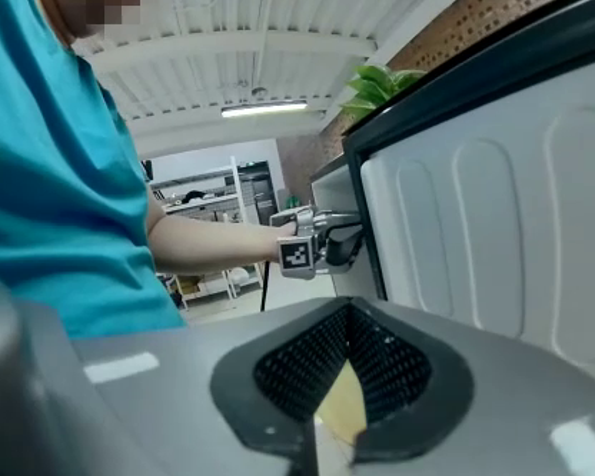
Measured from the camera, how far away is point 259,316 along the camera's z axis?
94 millimetres

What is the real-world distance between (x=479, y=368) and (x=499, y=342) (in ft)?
0.06

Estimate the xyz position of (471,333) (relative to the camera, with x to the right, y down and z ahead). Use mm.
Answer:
(60, 39, 63)

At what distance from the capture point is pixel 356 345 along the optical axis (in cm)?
10.4

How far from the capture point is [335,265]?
0.38 m

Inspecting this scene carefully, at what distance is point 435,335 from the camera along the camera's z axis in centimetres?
6.8

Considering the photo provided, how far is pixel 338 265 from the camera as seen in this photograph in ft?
1.26

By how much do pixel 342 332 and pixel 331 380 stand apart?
0.085ft

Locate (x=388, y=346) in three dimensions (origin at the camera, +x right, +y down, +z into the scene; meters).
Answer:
(0.033, 0.044, 0.078)

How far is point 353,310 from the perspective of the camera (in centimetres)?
10.2

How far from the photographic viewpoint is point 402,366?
70mm

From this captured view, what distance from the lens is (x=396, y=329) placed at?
76mm

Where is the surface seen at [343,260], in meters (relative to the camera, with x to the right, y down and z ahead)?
(0.081, 0.042, 0.384)

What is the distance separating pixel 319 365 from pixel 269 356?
3.4cm

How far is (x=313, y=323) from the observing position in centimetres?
8.8

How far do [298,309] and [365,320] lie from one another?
30mm

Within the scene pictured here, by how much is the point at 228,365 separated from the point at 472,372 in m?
0.07
